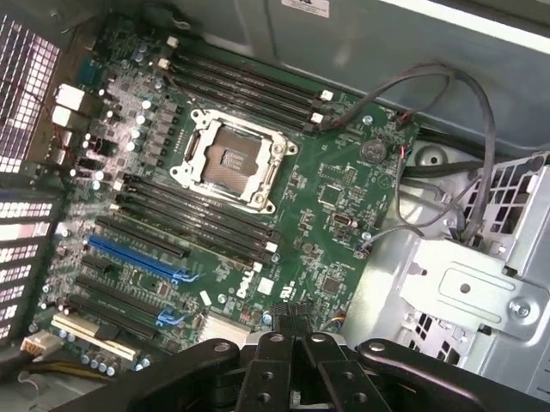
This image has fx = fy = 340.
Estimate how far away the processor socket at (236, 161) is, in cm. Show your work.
Real span ~ 8.4 cm
Endpoints: (188, 143), (275, 176)
Apparent span = sqrt((275 - 188)**2 + (176 - 143)**2) = 93 px
Distance = focal length * real span / apparent span = 340 * 8.4 / 93 = 30.7 cm
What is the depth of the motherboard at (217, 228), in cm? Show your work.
Real span ~ 28.7 cm
Endpoints: (70, 177), (359, 278)
Apparent span = sqrt((359 - 70)**2 + (278 - 177)**2) = 306 px
Distance = focal length * real span / apparent span = 340 * 28.7 / 306 = 31.9 cm
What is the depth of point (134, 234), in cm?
31.0
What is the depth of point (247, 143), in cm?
30.3
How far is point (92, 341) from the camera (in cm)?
30.9
